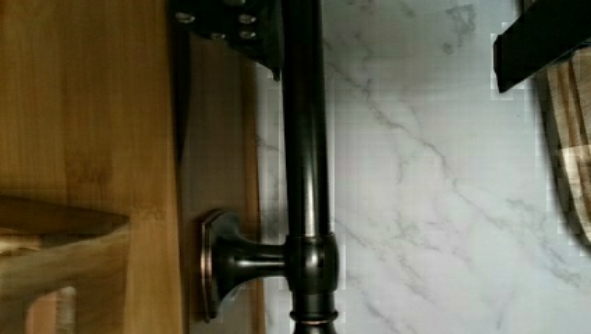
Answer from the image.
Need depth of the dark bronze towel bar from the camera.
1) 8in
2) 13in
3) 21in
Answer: 1
